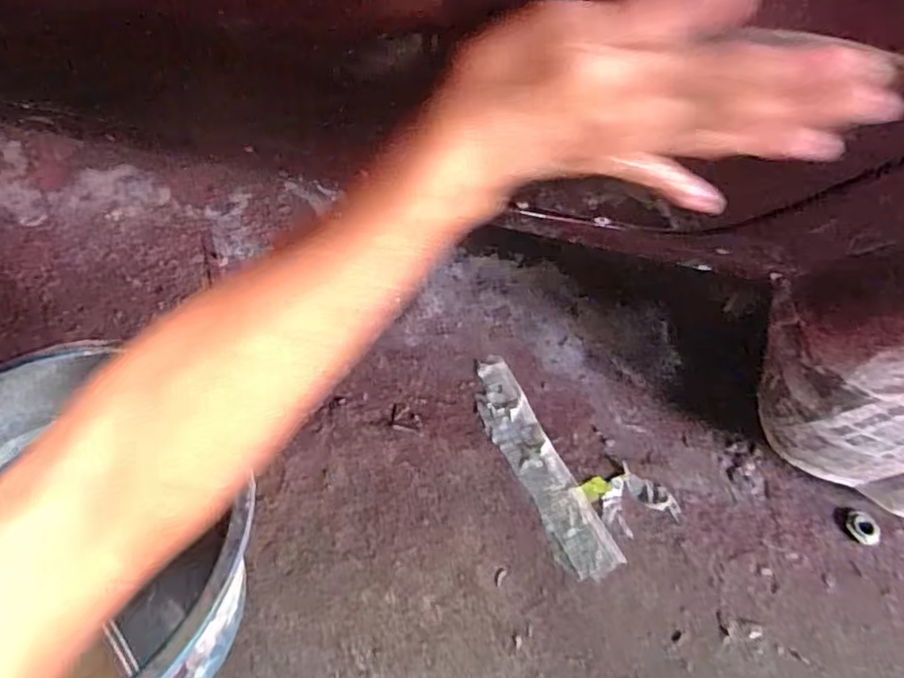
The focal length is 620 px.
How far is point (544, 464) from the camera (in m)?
0.69
